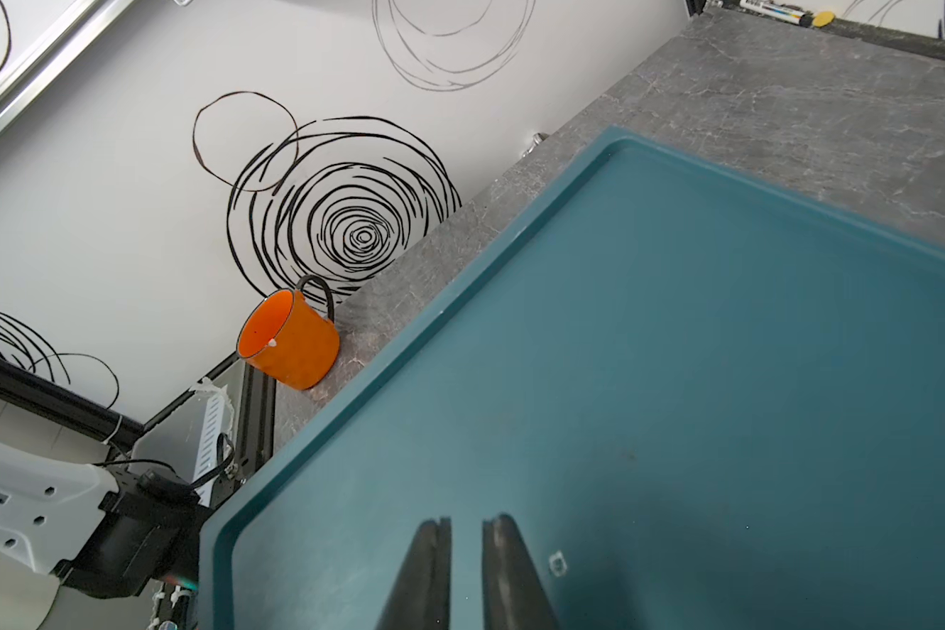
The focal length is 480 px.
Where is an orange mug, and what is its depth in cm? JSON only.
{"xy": [287, 339], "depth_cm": 52.7}
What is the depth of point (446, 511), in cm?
12.2
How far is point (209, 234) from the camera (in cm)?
62.3
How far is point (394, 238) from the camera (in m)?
0.697
